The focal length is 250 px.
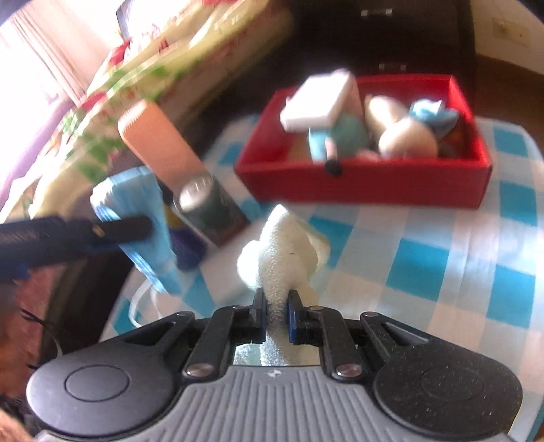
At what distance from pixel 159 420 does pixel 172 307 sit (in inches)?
11.69

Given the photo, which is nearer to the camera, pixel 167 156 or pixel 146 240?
pixel 146 240

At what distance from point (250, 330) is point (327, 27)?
819 mm

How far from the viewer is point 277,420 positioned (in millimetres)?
41

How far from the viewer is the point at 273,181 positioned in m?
0.284

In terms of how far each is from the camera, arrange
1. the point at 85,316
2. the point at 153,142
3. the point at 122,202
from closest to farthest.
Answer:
the point at 122,202
the point at 153,142
the point at 85,316

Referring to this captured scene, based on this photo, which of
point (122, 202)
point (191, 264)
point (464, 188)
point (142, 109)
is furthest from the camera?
point (191, 264)

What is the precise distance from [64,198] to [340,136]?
0.412m

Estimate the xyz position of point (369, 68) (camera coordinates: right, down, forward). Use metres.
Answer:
(0.296, -0.520, 0.617)

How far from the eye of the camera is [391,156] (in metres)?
0.205

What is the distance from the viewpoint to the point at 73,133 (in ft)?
1.426

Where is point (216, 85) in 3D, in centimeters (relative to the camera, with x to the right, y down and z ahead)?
(-12.7, -33.5, 48.0)

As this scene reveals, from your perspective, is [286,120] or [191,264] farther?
[191,264]

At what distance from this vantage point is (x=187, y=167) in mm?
295

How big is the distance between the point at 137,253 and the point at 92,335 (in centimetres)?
35.1

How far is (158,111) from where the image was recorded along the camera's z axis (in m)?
0.241

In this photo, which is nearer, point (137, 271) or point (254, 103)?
point (137, 271)

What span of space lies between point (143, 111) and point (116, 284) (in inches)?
11.79

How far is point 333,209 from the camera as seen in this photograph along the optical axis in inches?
11.27

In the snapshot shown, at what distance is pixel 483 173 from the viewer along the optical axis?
6.47 inches

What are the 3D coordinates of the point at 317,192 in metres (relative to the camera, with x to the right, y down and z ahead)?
(0.049, -0.049, 0.278)

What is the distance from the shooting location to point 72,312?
0.346m

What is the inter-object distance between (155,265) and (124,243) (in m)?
0.031
